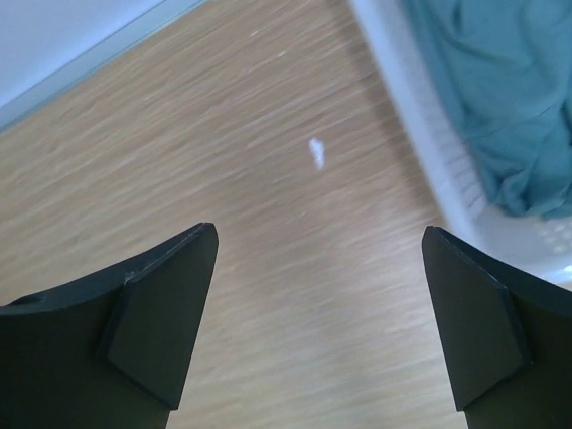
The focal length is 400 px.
Someone directly behind the camera, looking where it looks, wants to face the cloth at [529, 31]. Should they turn left or right?
Right
After turning this image 90 degrees to the right, is the cloth at [529, 31] in the bottom or top half?
Bottom
